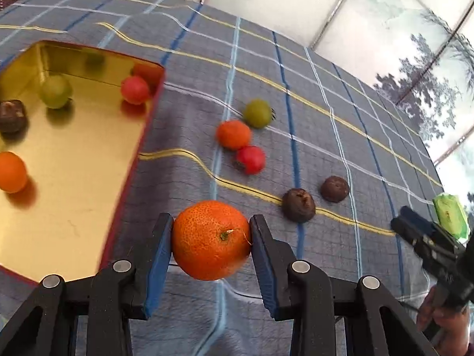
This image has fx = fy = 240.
Prompt: Find the depth of the gold tin tray at (71, 213). (Unit: inches) Roughly is fine. Answer in a sentence.
Response: The camera is 7 inches from the gold tin tray at (71, 213).

Prompt: I need to know which of the green fruit at (56, 91) and the dark brown fruit at (9, 116) is farther from the camera. Answer in a sentence.
Response: It would be the green fruit.

Prompt: Need depth of the orange fruit at (234, 135) from the camera. (Unit: inches) Roughly is fine. Tell me briefly.
Response: Approximately 10 inches.

Prompt: Pick the nearer of the red fruit at (135, 90) and the large orange mandarin at (209, 241). Answer in a sentence.
Response: The large orange mandarin is in front.

